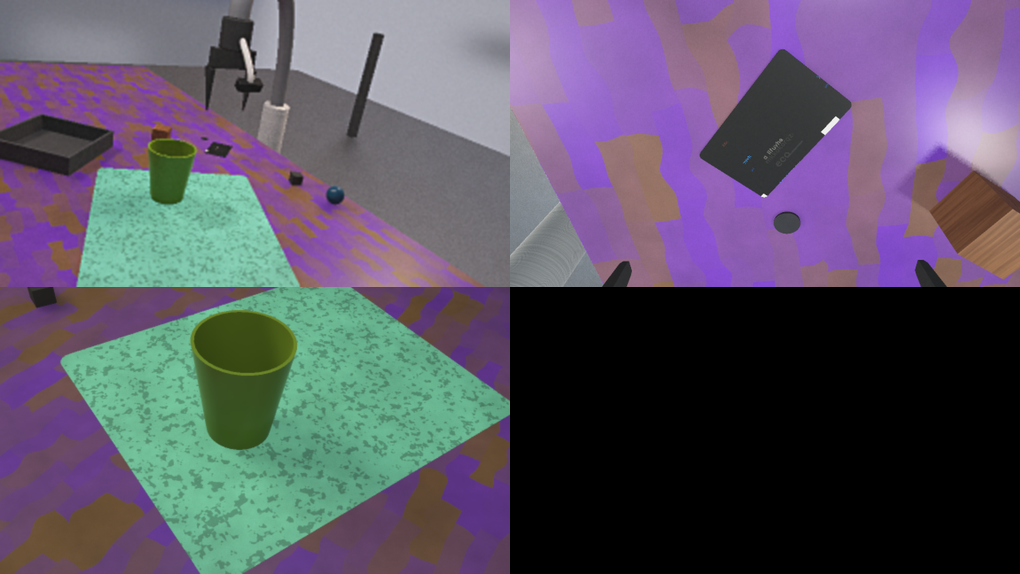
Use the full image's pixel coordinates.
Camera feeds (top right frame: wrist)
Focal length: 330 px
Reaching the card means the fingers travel 0.2 centimetres right, 0.4 centimetres up and 10.3 centimetres forward.
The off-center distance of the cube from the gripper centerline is 12.1 centimetres right.
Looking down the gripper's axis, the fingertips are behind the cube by 6.8 centimetres.
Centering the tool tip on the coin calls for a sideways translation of 1.2 centimetres right.
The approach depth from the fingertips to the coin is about 10.1 centimetres.
